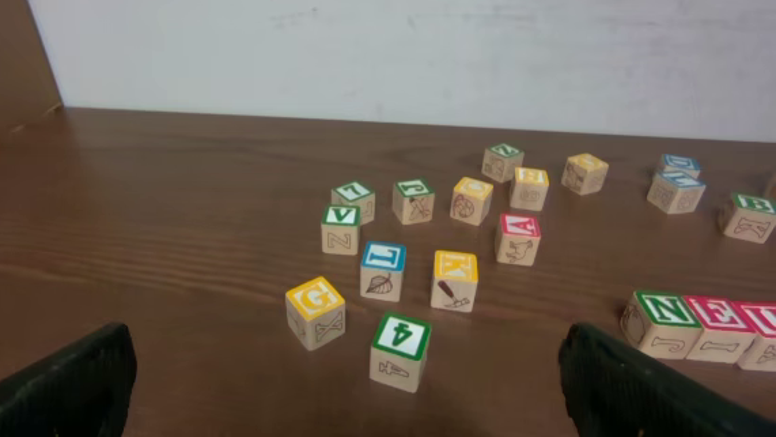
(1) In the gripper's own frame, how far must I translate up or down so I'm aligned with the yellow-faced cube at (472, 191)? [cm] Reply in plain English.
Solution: In gripper coordinates, the vertical correction needed to align with the yellow-faced cube at (472, 191) is 10.3 cm down.
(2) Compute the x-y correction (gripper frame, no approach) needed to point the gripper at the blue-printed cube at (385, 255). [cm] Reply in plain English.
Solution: To line the gripper up with the blue-printed cube at (385, 255) in its own frame, it should move 3.1 cm right and 11.3 cm down.
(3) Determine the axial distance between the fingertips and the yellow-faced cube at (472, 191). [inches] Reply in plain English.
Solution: The axial distance from the jaws to the yellow-faced cube at (472, 191) is 11.4 in.
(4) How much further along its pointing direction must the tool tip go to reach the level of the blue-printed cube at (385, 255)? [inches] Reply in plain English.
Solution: The approach-axis offset between the TCP and the blue-printed cube at (385, 255) is 8.0 in.
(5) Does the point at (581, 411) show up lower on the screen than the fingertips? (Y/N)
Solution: Y.
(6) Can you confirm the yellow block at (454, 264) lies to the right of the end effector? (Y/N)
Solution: Y.
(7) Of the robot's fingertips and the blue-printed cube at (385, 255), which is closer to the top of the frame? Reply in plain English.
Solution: The blue-printed cube at (385, 255) is closer to the top edge than the robot's fingertips.
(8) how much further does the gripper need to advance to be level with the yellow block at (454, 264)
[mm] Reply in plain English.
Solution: The fingertips would come level with the yellow block at (454, 264) after a forward move of 192 mm.
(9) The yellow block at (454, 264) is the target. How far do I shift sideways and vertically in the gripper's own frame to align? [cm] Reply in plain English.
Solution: In the end effector's frame, pointing the fingers straight at the yellow block at (454, 264) calls for a shift of 8.0 cm right and 11.4 cm down.
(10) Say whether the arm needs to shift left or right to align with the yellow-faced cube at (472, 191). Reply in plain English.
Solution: Measured against the claw, the yellow-faced cube at (472, 191) lies right.
